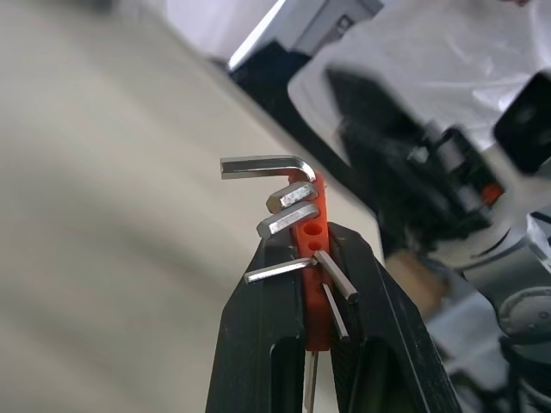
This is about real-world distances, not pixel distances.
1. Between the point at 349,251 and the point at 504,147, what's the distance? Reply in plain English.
Estimated: 151 millimeters.
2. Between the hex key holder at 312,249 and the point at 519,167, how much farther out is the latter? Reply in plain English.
Depth difference is 94 millimeters.
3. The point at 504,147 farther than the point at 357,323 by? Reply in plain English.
The point at 504,147 is farther by 117 millimeters.
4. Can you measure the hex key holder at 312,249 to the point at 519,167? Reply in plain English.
Straight line: 156 millimeters.
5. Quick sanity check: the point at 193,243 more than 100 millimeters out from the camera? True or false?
True
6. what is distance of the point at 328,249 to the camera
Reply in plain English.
Depth: 80 millimeters.
